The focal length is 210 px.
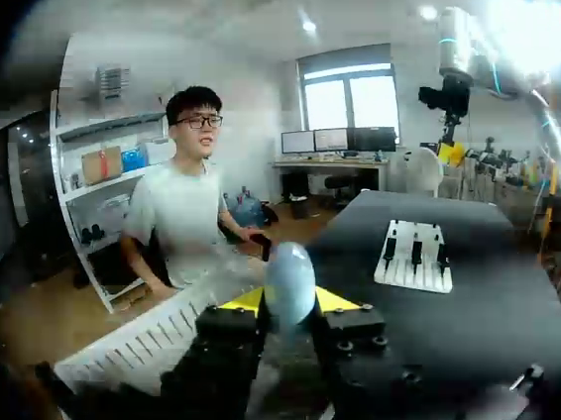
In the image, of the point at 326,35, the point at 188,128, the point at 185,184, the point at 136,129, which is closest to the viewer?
the point at 188,128

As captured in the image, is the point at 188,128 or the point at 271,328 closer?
the point at 271,328

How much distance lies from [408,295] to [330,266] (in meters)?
0.172

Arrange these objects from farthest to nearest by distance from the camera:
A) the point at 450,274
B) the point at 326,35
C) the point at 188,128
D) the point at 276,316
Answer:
the point at 326,35 > the point at 188,128 > the point at 450,274 > the point at 276,316

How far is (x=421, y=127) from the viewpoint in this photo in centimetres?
219.0

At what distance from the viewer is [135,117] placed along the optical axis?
1362mm

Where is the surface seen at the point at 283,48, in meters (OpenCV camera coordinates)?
(0.024, -2.418, 2.425)

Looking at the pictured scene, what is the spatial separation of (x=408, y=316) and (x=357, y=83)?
3.282 metres

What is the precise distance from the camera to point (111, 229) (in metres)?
1.192

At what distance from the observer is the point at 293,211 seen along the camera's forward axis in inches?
103.36

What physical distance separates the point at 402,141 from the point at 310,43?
1.943 meters

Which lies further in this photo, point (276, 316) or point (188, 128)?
point (188, 128)

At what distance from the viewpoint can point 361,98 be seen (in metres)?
2.642

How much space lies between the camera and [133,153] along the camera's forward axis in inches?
47.57

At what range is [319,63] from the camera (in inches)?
107.28

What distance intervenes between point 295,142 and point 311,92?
3.243ft

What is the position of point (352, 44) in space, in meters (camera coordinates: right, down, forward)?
(1.012, -2.420, 2.180)

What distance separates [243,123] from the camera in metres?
2.616

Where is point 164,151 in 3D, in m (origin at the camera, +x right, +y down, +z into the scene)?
(-0.966, -0.485, 1.484)

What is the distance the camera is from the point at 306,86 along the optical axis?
3074 millimetres

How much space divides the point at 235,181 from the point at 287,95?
1795 millimetres

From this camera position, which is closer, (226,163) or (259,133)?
(226,163)

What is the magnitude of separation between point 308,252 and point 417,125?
279.8cm
